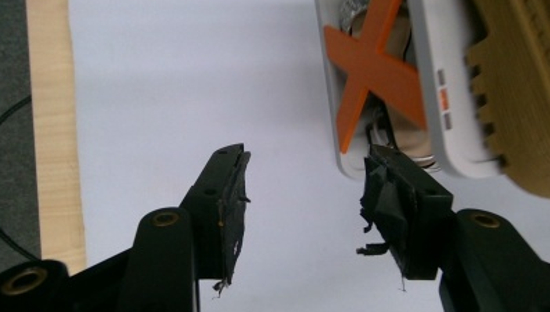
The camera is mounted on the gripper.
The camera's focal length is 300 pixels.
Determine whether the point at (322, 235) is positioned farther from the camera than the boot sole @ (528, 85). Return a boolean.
true
